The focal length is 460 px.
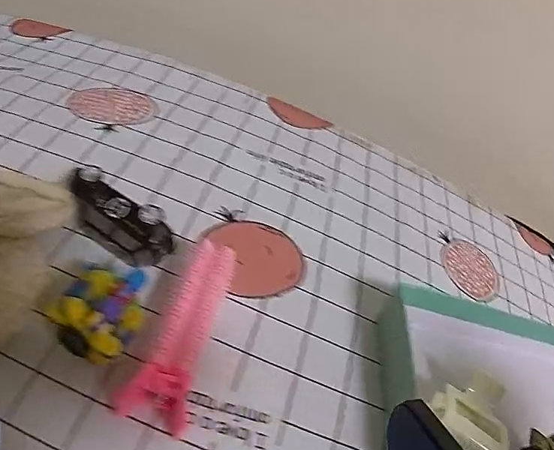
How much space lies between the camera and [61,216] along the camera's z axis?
0.208 meters

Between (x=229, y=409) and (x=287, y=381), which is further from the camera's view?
(x=287, y=381)

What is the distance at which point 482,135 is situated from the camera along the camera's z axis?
464mm

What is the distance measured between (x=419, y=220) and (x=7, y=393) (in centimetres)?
33.5

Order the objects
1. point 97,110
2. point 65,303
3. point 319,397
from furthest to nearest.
point 97,110 → point 319,397 → point 65,303

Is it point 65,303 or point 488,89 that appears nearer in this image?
point 65,303

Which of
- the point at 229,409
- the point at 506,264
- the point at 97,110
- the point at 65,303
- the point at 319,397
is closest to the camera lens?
the point at 65,303

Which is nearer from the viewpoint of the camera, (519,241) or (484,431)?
(484,431)

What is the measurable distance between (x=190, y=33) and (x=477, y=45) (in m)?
0.295

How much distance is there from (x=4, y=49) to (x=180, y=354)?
0.368 m

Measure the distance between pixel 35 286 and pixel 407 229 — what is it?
28.4 cm

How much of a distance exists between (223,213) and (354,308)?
10.5cm

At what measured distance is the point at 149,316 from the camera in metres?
0.226

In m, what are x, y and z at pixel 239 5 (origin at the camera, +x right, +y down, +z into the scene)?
(-0.030, -0.223, 0.431)

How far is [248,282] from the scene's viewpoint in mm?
268

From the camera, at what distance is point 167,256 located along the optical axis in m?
0.259

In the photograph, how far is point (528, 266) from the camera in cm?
41.5

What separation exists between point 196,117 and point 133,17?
17.0 centimetres

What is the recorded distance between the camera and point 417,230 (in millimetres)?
376

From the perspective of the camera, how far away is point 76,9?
17.48 inches

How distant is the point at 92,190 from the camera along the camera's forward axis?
23.6 cm

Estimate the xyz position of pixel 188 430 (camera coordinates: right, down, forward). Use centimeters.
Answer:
(-3.8, 9.3, 19.1)

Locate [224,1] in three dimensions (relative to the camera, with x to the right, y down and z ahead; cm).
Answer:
(-4.4, -22.9, 43.0)
